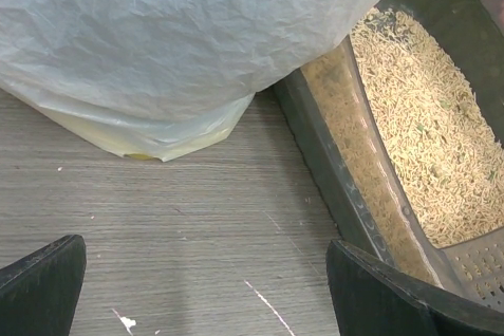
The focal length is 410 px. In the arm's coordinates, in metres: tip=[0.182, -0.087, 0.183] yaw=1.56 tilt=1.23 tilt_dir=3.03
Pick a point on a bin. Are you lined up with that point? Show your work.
Bin: pixel (137, 39)
Where the gripper would land if it went straight down: (142, 293)
Error right in the image ≈ -0.030 m
Error up in the image ≈ 0.093 m
Image right, in the arm's axes = (cos(yaw), sin(yaw)) = (cos(1.56), sin(1.56)) = (0.011, 1.000)
Image up, in the arm's axes = (-sin(yaw), cos(yaw)) = (-1.000, 0.011)
Move = error right · image right + error up · image up = -0.030 · (0.011, 1.000) + 0.093 · (-1.000, 0.011) = (-0.093, -0.029) m
Goal = tip + move = (0.182, -0.087) + (-0.093, -0.029) = (0.089, -0.116) m
Length of the move = √((-0.093)² + (-0.029)²) = 0.097 m
Lined up (within 0.02 m)? 0.097 ≥ 0.02, so no
